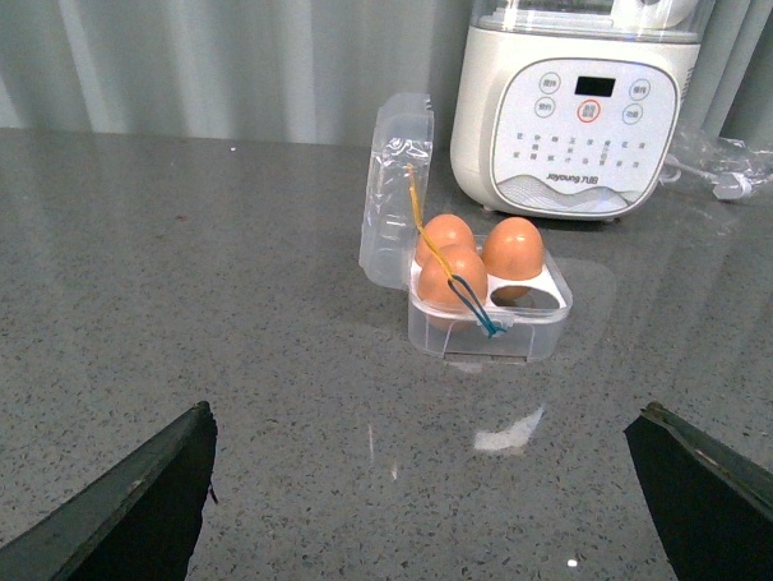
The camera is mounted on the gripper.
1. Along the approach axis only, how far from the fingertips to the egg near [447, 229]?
About 23.5cm along the axis.
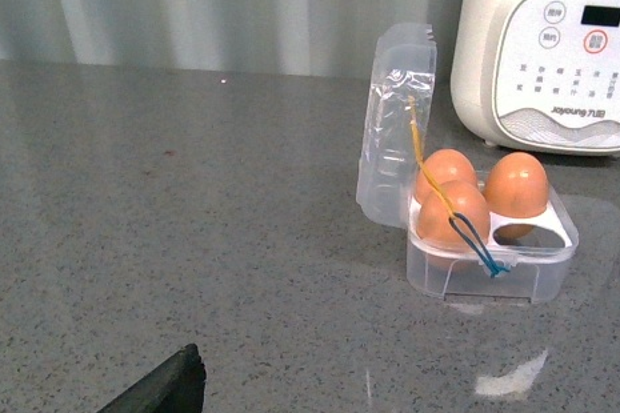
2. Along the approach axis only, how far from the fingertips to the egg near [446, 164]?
About 23.5cm along the axis.
